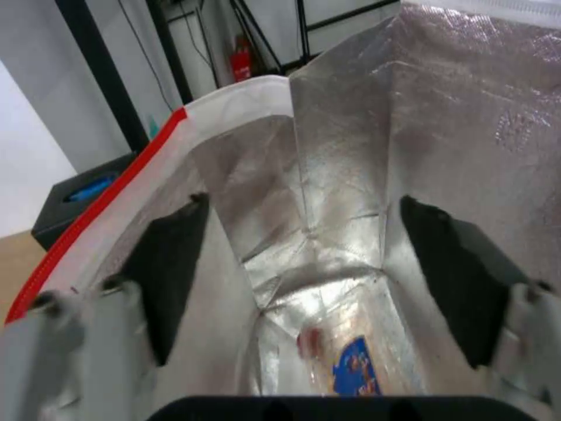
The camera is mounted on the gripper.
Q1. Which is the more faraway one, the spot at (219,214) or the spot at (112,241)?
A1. The spot at (219,214) is deeper.

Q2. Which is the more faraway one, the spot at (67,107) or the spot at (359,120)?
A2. The spot at (67,107) is deeper.

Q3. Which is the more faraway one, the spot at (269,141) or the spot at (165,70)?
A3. The spot at (165,70) is deeper.

